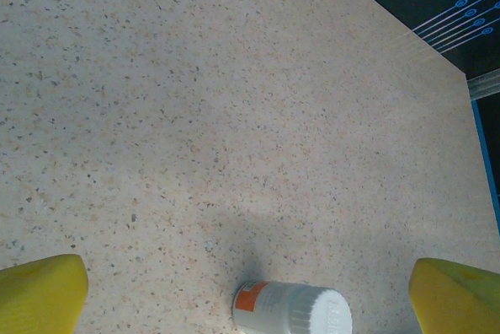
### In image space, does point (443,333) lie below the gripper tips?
yes

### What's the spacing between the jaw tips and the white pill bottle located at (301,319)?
13.1 cm

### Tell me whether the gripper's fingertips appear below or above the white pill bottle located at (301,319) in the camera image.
above

